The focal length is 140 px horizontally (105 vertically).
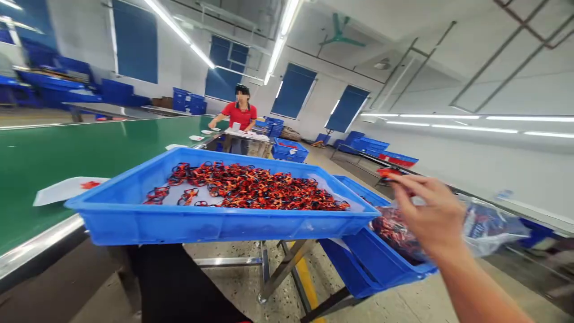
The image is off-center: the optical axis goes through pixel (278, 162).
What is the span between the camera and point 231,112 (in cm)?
176.0

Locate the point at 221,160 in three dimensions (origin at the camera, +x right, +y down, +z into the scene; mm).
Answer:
(-245, -13, 607)

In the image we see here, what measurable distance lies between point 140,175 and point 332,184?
0.625 metres

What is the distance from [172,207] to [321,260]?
1.209 meters

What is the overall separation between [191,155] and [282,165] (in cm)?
39.2

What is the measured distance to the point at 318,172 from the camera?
27.45 inches

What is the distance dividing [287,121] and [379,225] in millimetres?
7231

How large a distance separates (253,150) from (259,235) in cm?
313.2

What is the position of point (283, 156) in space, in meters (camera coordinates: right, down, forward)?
(0.072, -0.106, 1.725)

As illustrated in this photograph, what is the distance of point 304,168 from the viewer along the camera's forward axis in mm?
716

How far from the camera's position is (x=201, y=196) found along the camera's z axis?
1.541 feet

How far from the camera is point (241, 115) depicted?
178.5 cm

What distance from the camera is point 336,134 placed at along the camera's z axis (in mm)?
7768

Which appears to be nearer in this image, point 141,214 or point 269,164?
point 141,214

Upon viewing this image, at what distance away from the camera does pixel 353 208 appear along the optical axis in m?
0.470

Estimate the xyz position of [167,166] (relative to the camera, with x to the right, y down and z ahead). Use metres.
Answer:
(-0.394, 0.020, 0.501)

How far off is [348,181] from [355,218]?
71.7 cm

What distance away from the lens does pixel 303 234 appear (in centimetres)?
40.5

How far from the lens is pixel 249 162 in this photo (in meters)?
0.619
